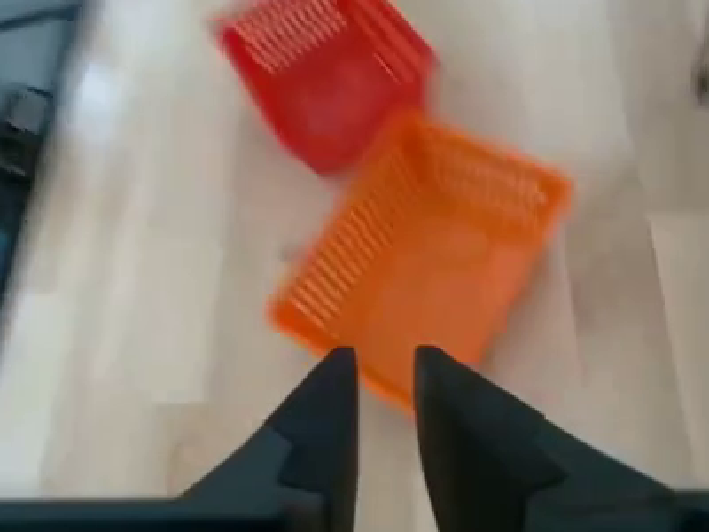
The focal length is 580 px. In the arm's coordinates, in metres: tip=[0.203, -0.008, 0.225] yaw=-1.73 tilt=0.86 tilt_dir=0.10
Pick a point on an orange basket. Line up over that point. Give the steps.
Orange basket: pixel (410, 277)
Spot straight below the gripper: (479, 505)
Error right in the image ≈ -0.029 m
Error up in the image ≈ 0.140 m
Image right, in the arm's axes = (cos(yaw), sin(yaw)) = (cos(-1.73), sin(-1.73)) = (-0.159, -0.987)
Image up, in the arm's axes = (-sin(yaw), cos(yaw)) = (0.987, -0.159)
Move = error right × image right + error up × image up = -0.029 × (-0.159, -0.987) + 0.140 × (0.987, -0.159) = (0.143, 0.006) m
New position = tip + move = (0.203, -0.008) + (0.143, 0.006) = (0.346, -0.002) m
Length of the move = √(0.143² + 0.006²) = 0.143 m
Lined up before moving (within 0.02 m)? 0.143 ≥ 0.02, so no
